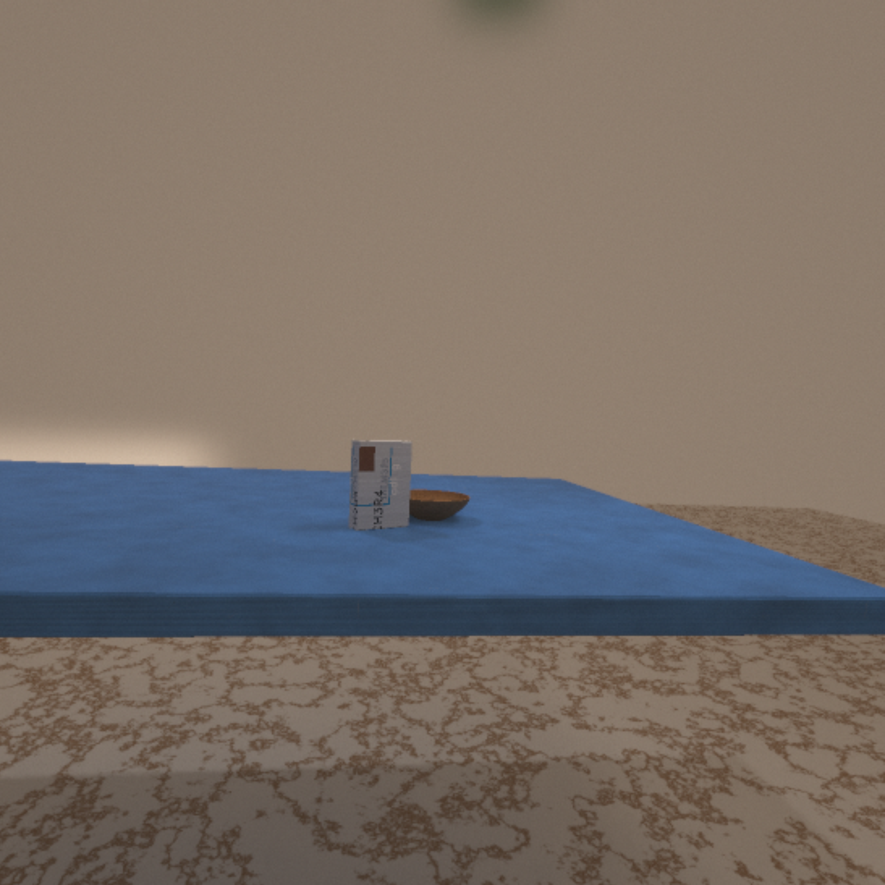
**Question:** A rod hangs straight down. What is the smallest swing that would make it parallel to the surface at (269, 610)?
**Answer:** 0°

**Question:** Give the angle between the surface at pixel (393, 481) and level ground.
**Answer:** 90°

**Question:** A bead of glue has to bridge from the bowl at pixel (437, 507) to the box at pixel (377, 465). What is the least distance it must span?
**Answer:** 8 mm

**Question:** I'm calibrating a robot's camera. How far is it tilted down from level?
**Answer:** 3°

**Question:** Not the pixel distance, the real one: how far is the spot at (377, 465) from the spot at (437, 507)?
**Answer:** 90 mm

